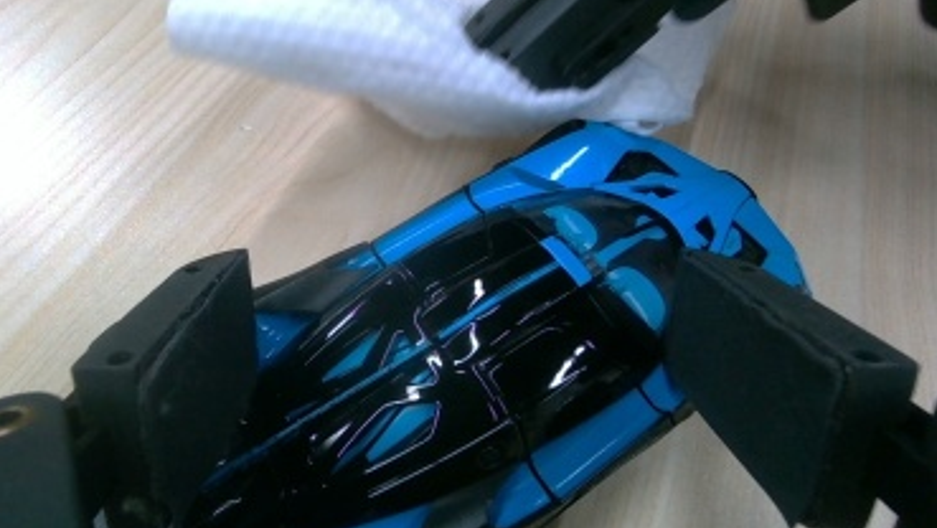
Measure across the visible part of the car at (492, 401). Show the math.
Physical size ≈ 5.9 cm
Edges: (399, 227), (552, 514)
Size in pixels = √((552 − 399)² + (514 − 227)²) = 325 px
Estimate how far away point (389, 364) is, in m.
0.091
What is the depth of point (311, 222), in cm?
15.0
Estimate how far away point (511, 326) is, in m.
0.092
